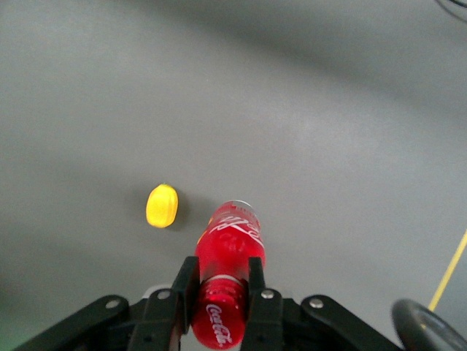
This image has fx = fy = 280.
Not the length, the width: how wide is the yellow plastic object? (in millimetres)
52
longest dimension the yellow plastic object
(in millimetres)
77
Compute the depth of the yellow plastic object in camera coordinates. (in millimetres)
493
